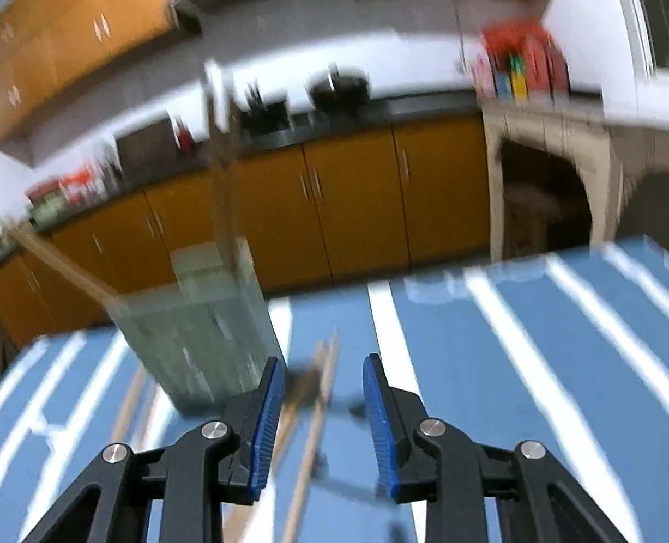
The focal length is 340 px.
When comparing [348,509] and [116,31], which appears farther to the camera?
[116,31]

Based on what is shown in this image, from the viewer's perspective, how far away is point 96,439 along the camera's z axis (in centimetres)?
28.4

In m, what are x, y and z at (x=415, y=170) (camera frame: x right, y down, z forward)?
(0.353, -0.437, 1.386)

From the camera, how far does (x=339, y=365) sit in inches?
13.73

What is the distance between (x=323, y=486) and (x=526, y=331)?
268 mm

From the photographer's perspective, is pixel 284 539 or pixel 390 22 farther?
pixel 390 22

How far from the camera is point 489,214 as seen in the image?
4.861ft

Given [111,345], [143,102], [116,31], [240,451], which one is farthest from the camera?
[143,102]

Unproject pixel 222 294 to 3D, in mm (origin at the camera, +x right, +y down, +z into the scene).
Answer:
(-82, 17, 239)

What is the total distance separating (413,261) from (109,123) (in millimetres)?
2072

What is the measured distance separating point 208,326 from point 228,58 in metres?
1.91

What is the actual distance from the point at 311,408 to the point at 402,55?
193.8 cm

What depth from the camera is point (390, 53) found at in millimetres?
1605

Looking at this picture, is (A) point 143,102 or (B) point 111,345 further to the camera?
(A) point 143,102

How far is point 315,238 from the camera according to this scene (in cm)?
152.9

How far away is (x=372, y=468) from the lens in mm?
235

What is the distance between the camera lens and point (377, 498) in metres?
0.21

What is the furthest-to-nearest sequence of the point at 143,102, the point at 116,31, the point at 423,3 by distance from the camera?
1. the point at 143,102
2. the point at 423,3
3. the point at 116,31

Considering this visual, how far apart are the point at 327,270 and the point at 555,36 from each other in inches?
77.42

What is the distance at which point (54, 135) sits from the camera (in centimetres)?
165.5

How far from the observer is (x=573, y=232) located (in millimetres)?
1127

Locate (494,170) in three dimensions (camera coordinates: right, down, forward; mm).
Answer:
(693, -441, 1296)

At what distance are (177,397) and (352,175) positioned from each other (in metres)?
1.24
